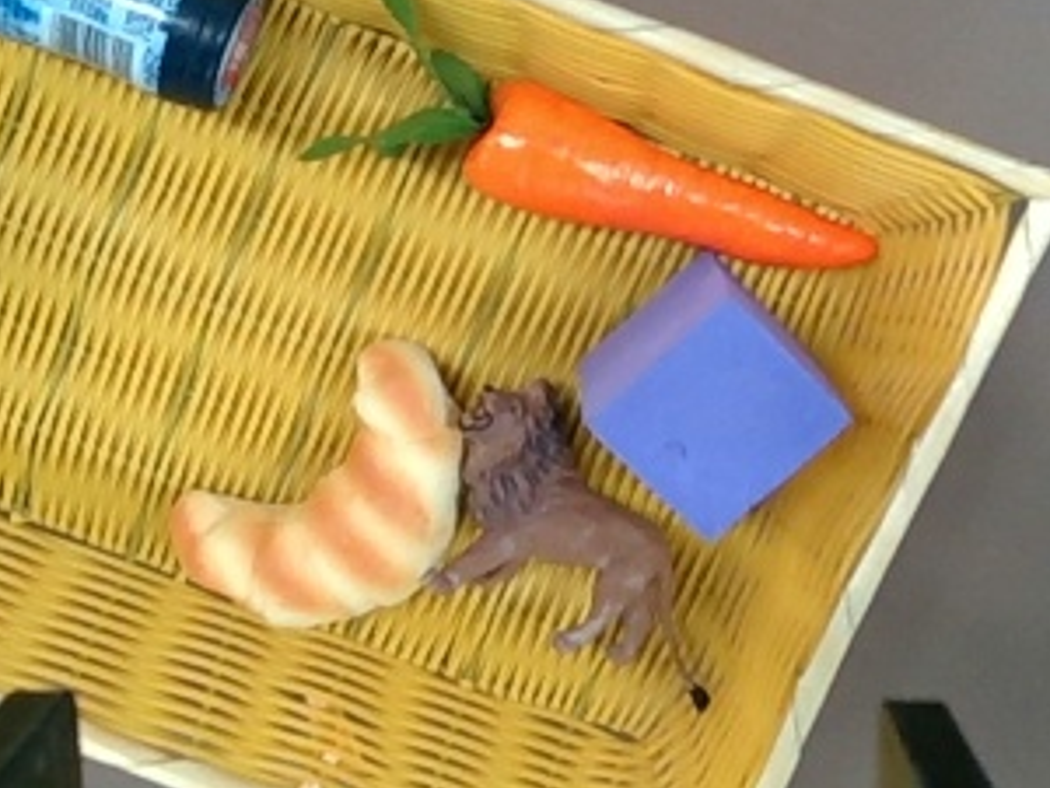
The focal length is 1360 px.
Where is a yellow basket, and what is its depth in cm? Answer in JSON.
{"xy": [19, 299], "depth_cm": 48.7}
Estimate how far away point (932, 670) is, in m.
0.513
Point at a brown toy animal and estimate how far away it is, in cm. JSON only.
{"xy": [530, 502], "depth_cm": 46.9}
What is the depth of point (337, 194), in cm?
47.8
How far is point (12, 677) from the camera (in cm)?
45.8
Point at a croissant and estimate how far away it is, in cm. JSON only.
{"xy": [337, 555], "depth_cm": 46.8}
